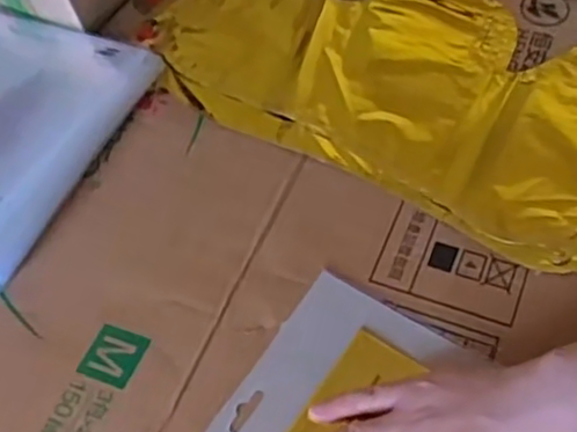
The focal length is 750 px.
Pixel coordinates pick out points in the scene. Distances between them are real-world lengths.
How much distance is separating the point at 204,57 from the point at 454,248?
9.79 inches

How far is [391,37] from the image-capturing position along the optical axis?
578 mm

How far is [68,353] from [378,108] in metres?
0.262

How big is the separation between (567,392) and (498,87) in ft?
0.823

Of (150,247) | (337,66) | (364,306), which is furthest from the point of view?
(337,66)

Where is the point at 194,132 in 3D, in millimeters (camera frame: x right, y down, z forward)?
(-66, -59, 549)

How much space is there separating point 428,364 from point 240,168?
0.193 meters

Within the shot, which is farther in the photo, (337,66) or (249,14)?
(249,14)

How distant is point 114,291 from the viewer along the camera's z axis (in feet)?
1.588

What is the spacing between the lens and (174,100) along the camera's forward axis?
562 millimetres

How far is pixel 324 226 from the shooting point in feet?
1.624

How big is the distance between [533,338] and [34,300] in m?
0.309

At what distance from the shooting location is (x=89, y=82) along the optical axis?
58.1 cm

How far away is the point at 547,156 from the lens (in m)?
0.502

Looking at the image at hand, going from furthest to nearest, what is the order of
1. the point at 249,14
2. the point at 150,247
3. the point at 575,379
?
the point at 249,14 → the point at 150,247 → the point at 575,379

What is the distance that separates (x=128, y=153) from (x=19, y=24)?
17.6 centimetres

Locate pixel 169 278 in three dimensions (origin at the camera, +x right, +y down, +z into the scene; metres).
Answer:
(-0.073, 0.040, 0.484)

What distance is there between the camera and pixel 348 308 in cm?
45.5

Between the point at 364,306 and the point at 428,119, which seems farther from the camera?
the point at 428,119

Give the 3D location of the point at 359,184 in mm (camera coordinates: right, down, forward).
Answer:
(49, -21, 508)

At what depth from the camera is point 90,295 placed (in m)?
0.486

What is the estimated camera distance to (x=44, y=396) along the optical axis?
45.4 cm
